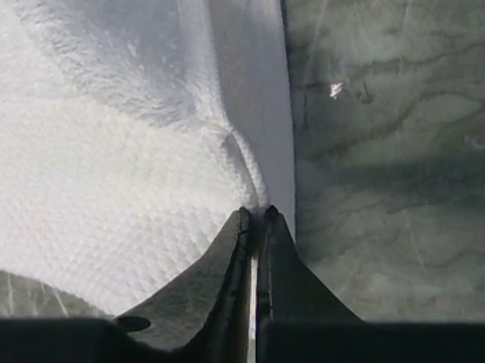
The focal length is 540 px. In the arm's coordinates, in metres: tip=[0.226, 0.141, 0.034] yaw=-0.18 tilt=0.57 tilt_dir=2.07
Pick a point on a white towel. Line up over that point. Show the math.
White towel: pixel (57, 79)
Spot straight below the gripper: (286, 191)
Gap right in the picture ≈ -0.079 m
Gap up in the picture ≈ 0.027 m
Picture right, in the arm's axes = (cos(yaw), sin(yaw)) = (cos(-0.18), sin(-0.18)) = (0.984, -0.179)
Picture up, in the arm's axes = (-sin(yaw), cos(yaw)) = (0.179, 0.984)
Move = gap right · picture right + gap up · picture up = -0.079 · (0.984, -0.179) + 0.027 · (0.179, 0.984) = (-0.073, 0.041) m
Goal = tip + move = (0.226, 0.141) + (-0.073, 0.041) = (0.153, 0.182) m
Distance to move = √((-0.073)² + 0.041²) = 0.084 m
Lined up already (within 0.02 m)? 0.084 ≥ 0.02, so no
